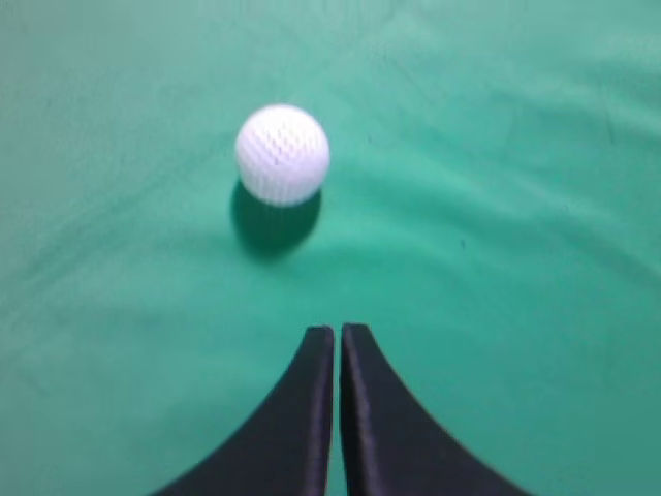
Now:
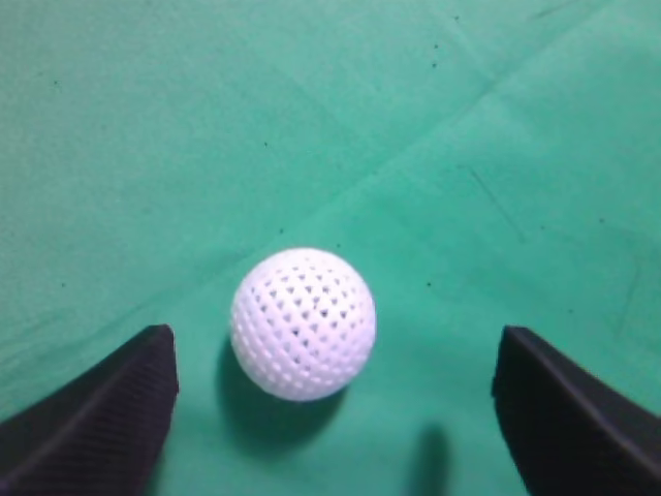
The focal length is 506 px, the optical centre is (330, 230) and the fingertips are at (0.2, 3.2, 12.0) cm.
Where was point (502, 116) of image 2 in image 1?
[411, 23]
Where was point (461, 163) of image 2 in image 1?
[385, 56]
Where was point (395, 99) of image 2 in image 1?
[337, 18]
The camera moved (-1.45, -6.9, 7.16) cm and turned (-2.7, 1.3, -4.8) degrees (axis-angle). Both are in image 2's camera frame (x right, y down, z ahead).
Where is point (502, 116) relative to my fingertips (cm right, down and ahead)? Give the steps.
Match in image 1: (411, 23)
Lens distortion: small
With the camera's turn undone = (411, 23) rotated by (2.7, -1.3, 4.8) degrees = (419, 3)
Shift in y = 3 - 116 = -113 px
Pixels from centre = 3 - 230 = -227 px
Depth = (focal length × move down - pixels from centre × move ahead) / shift = (506 × (-6.9) - (-227) × 7.16) / (-113) = (-3491.4 - (-1625.32)) / (-113) = -1866.08 / (-113) = 16.5 cm
Right of the camera = (x - centre x) × depth / focal length = (502 - 330) × 16.5 / 506 = 5.6 cm
Down from the camera = (y - centre y) × depth / focal length = (116 - 230) × 16.5 / 506 = -3.7 cm
Offset = (right, down, depth) - fingertips = (5.6, -3.7, 16.5) - (0.2, 3.2, 12.0) = (5.4, -6.9, 4.5) cm
Would closing now pinch that exact spot? no
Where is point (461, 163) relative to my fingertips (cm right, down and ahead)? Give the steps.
Match in image 1: (385, 56)
Lens distortion: small
With the camera's turn undone = (385, 56) rotated by (2.7, -1.3, 4.8) degrees = (390, 34)
Shift in y = 34 - 163 = -129 px
Pixels from centre = 34 - 230 = -196 px
Depth = (focal length × move down - pixels from centre × move ahead) / shift = (506 × (-6.9) - (-196) × 7.16) / (-129) = (-3491.4 - (-1403.36)) / (-129) = -2088.04 / (-129) = 16.2 cm
Right of the camera = (x - centre x) × depth / focal length = (461 - 330) × 16.2 / 506 = 4.2 cm
Down from the camera = (y - centre y) × depth / focal length = (163 - 230) × 16.2 / 506 = -2.1 cm
Offset = (right, down, depth) - fingertips = (4.2, -2.1, 16.2) - (0.2, 3.2, 12.0) = (4.0, -5.3, 4.2) cm
Would closing now pinch that exact spot? no
